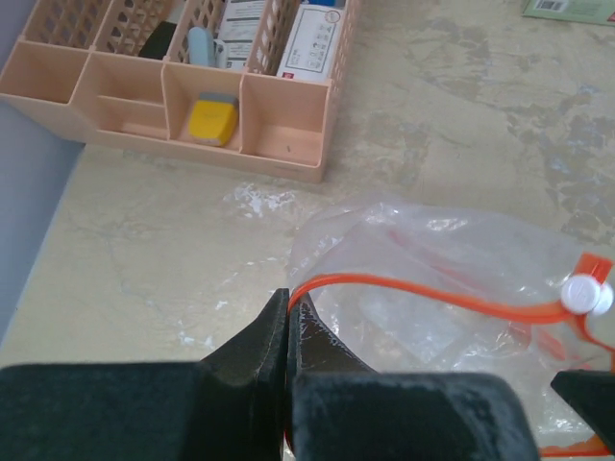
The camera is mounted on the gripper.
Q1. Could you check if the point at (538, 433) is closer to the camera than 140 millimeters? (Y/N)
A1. N

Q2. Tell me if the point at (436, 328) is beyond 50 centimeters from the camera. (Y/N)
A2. N

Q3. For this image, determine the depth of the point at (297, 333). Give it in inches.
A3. Maybe 3.7 inches.

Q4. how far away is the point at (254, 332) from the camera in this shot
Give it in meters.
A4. Maybe 0.096 meters.

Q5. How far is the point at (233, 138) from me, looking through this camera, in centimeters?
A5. It's about 39.7 centimeters away.

